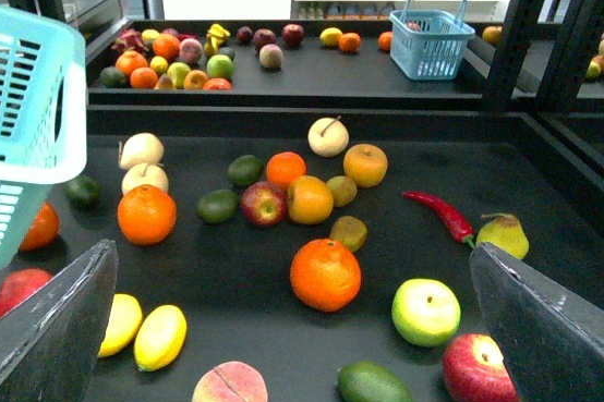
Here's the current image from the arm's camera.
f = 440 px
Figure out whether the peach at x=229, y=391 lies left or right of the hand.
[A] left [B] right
A
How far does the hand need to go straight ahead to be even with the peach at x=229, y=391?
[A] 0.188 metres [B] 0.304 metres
A
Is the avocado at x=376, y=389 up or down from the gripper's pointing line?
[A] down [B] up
A
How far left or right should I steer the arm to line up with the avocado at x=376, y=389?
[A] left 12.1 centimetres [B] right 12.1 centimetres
B
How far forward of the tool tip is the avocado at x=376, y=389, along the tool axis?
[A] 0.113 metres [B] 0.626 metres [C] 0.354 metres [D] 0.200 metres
D
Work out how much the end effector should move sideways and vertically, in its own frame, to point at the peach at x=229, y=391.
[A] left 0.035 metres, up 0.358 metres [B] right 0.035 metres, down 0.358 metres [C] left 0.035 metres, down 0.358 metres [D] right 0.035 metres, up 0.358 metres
C
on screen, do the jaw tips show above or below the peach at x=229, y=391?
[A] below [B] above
B
